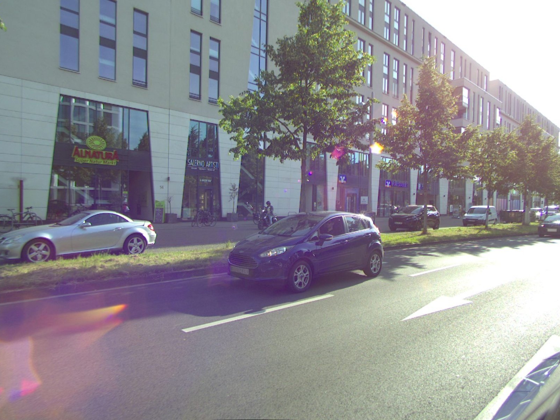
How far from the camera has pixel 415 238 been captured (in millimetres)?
15681

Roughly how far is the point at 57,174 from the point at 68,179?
63 centimetres

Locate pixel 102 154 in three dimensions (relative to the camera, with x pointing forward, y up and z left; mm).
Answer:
(19586, 3120, 10371)

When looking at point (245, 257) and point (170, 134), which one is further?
point (170, 134)

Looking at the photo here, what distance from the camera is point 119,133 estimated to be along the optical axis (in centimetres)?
2071

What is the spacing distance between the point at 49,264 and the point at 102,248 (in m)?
1.95

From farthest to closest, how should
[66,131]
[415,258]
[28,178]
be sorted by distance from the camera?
[66,131] > [28,178] > [415,258]

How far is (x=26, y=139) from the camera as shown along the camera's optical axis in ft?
55.4

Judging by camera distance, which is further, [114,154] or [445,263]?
[114,154]

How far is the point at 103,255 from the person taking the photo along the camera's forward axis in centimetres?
850

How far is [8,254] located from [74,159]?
12463 millimetres

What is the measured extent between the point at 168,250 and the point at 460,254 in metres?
9.48

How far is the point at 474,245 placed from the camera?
15.4 m

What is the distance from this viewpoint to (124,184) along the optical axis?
67.7ft

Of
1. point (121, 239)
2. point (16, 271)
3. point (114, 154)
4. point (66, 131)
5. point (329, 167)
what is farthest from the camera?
point (329, 167)

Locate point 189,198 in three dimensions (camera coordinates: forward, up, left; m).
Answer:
(29.75, 0.97, 7.86)

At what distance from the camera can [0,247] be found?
25.7ft

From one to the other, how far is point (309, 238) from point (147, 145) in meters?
17.9

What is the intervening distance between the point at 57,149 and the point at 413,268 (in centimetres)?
1849

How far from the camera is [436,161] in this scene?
18955 mm

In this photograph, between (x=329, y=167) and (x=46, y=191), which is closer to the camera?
(x=46, y=191)

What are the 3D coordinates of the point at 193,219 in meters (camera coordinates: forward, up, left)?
(19.92, -0.55, 5.06)

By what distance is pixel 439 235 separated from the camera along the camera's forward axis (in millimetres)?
18181
